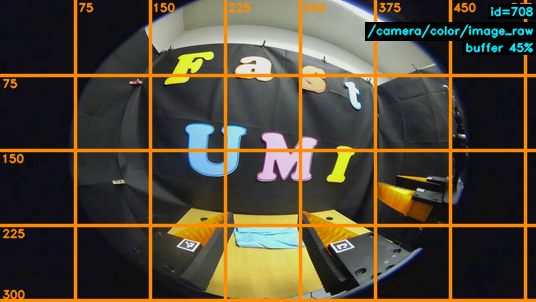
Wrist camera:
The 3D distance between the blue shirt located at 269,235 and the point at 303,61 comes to 52in.
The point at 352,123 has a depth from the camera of 35in.
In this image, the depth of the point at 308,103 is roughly 31in.
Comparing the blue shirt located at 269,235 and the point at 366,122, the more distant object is the point at 366,122.
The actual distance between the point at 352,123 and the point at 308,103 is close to 17in.
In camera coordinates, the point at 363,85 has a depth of 34in.
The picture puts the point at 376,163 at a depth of 38in.
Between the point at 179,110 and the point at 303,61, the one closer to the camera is the point at 179,110.
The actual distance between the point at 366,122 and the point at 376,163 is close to 18in.
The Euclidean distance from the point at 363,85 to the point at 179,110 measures 60in.
